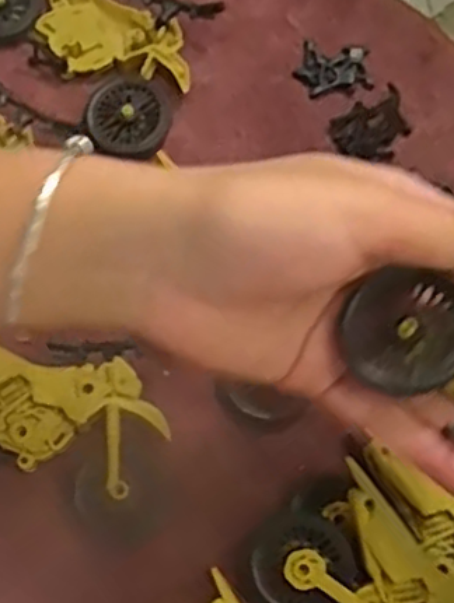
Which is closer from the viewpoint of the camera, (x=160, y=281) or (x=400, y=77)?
(x=160, y=281)

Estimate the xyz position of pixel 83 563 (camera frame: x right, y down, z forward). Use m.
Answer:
(-0.056, 0.102, 0.312)

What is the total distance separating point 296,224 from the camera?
21.3cm

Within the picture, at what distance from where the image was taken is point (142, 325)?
23.5cm

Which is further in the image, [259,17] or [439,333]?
[259,17]

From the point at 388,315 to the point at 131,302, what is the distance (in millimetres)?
75

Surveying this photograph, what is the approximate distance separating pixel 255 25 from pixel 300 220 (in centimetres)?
22.2

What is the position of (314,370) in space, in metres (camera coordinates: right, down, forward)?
(0.027, 0.021, 0.256)

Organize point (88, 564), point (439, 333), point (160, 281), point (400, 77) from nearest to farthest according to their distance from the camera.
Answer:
point (160, 281) < point (439, 333) < point (88, 564) < point (400, 77)

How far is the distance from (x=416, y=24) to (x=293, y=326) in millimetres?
221

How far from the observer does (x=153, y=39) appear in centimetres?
38.7

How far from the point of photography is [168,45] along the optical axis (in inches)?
15.19

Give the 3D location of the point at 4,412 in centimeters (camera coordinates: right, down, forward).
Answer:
(-8.6, 4.2, 31.1)

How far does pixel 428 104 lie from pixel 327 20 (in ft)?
0.205

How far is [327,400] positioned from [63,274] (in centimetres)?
9.0

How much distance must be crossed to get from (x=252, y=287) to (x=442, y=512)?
0.481 feet

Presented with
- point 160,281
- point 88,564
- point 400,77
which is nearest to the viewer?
point 160,281

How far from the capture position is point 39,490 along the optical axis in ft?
1.051

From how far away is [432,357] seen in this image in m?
0.243

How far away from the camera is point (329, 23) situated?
16.08 inches

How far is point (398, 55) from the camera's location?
405mm

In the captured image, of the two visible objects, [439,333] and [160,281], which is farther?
[439,333]

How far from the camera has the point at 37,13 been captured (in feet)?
1.278
